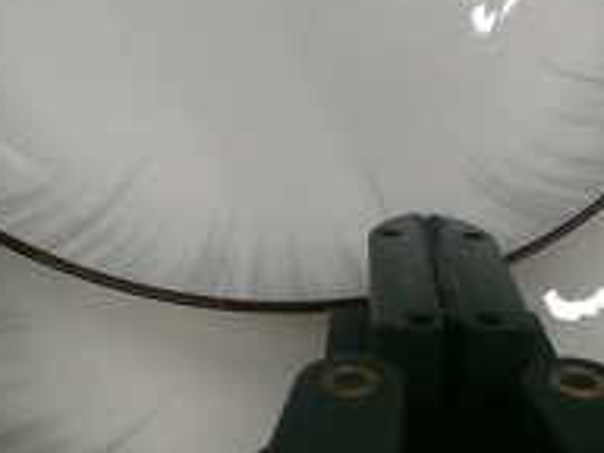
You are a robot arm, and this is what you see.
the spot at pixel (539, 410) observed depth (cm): 6.3
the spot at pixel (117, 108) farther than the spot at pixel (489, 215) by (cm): 2.2
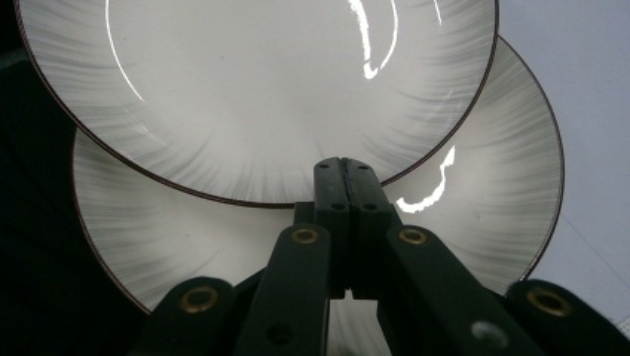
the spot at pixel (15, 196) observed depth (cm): 20.8
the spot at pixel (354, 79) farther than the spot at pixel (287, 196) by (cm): 3.8
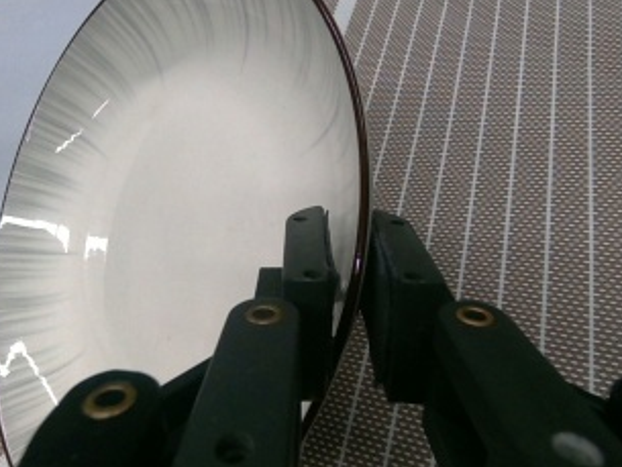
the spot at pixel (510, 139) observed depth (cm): 17.2
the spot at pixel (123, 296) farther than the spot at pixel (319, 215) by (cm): 7.9
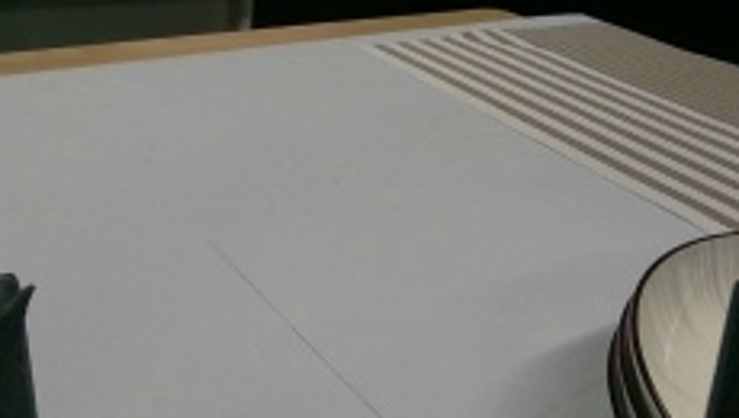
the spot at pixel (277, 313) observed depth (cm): 24.9
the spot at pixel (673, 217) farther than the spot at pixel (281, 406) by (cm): 15.3
